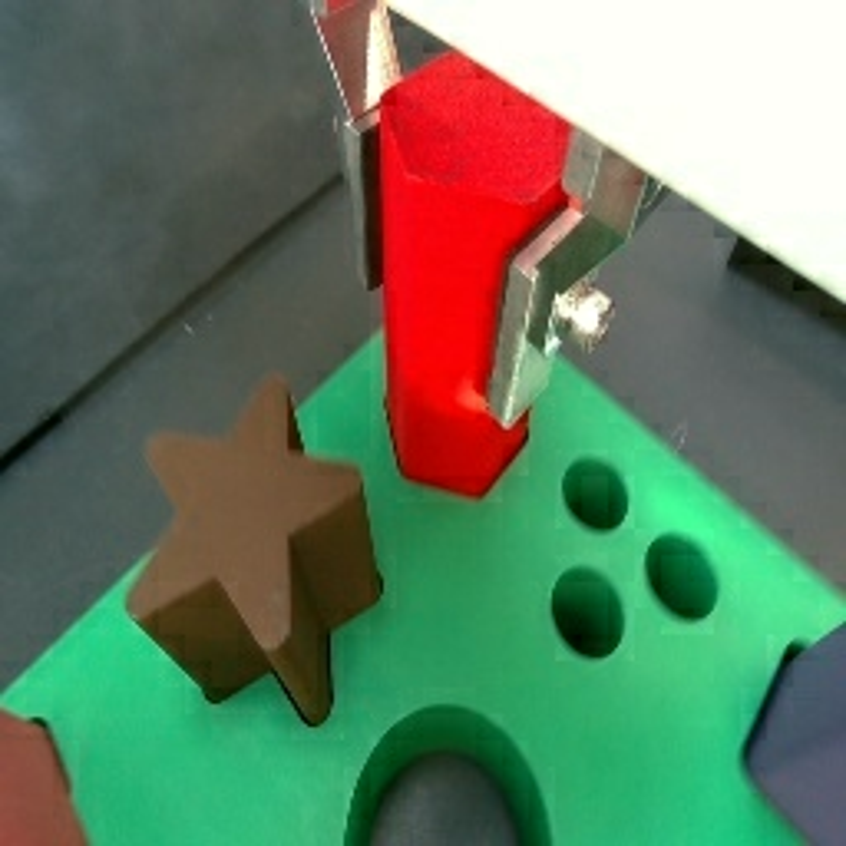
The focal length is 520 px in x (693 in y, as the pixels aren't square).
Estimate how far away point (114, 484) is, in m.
0.241
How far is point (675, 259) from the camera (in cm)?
29.6
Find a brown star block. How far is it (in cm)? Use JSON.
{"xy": [249, 546], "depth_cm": 11.4}
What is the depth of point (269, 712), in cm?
14.6
